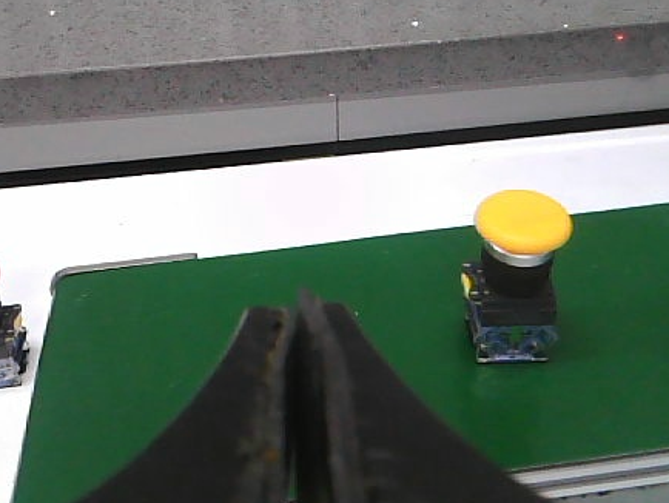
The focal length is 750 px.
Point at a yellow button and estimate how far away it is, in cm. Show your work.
Position in the image: (527, 222)
Endpoints: (475, 222), (571, 222)
Apparent size = 571 - 475 = 96 px
Actual size: about 3.9 cm
Depth = focal length * actual size / apparent size = 750 * 3.9 / 96 = 30.5 cm
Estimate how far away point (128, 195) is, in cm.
58.5
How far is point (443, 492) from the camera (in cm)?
6.7
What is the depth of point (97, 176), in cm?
61.4
